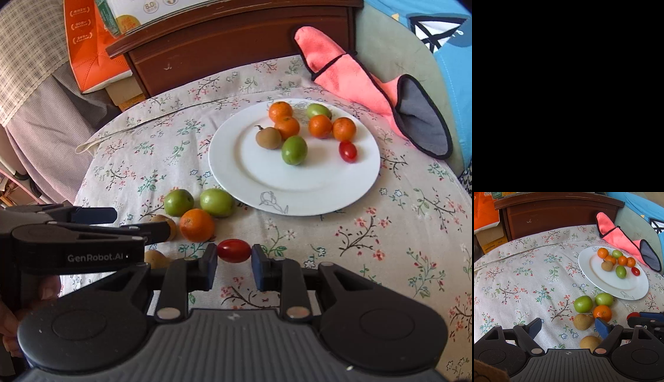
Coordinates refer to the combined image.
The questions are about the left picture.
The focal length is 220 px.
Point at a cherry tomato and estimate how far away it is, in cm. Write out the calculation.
Position in the image: (233, 250)
Opposite edges: (233, 238), (233, 263)
Apparent span = 263 - 238 = 25 px
Physical span ~ 1.6 cm
Distance = focal length * physical span / apparent span = 220 * 1.6 / 25 = 14.1 cm
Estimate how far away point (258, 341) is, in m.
0.046
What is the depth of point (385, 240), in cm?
16.4
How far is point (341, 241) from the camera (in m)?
0.176
